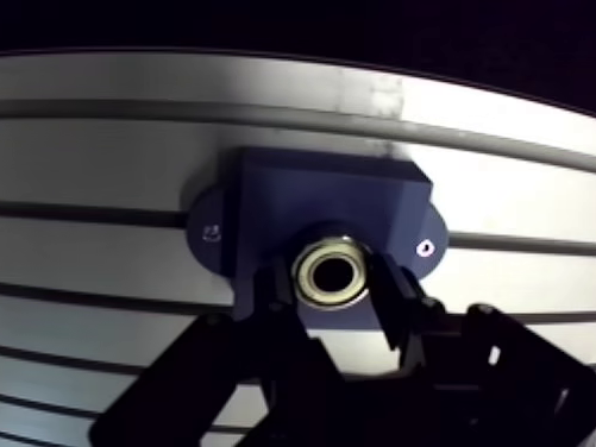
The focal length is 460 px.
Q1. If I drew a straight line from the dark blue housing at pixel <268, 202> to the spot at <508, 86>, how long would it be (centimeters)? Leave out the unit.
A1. 13.1

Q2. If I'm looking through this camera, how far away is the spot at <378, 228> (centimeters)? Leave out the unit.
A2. 18.0

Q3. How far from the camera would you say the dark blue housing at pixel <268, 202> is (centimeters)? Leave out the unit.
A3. 17.1

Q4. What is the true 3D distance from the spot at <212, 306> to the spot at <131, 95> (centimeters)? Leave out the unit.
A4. 11.2

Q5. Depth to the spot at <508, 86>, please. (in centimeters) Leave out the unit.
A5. 19.8

